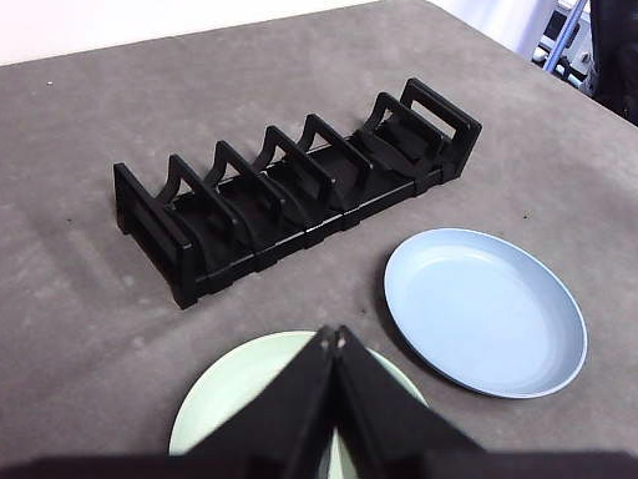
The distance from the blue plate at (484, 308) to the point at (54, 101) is 53.8 centimeters.
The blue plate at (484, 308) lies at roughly 56.2 centimeters from the camera.
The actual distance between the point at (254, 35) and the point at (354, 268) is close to 48.0 centimeters.
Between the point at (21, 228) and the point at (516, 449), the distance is 47.6 centimeters.
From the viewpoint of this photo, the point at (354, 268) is 57.1 centimeters away.
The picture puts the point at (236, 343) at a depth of 48.5 centimeters.
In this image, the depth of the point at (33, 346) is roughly 45.2 centimeters.
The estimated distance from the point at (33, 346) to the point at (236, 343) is 15.6 centimeters.
